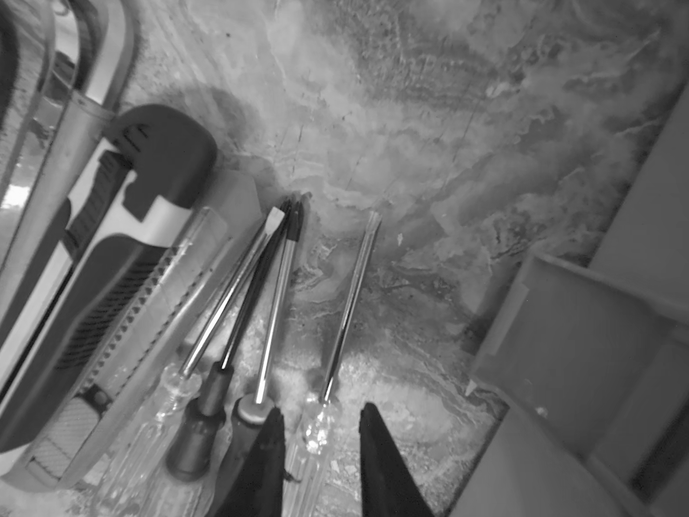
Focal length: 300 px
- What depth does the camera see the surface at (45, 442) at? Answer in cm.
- 10.5 cm
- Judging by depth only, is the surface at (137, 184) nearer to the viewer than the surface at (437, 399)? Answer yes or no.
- yes
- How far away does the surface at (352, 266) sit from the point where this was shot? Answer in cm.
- 11.2 cm
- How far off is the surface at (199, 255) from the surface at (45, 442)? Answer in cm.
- 9.6 cm
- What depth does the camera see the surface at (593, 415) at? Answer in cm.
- 8.6 cm
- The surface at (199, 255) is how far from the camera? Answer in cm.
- 9.8 cm
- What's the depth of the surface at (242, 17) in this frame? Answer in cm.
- 9.2 cm
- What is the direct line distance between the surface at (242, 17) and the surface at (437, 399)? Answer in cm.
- 15.0 cm
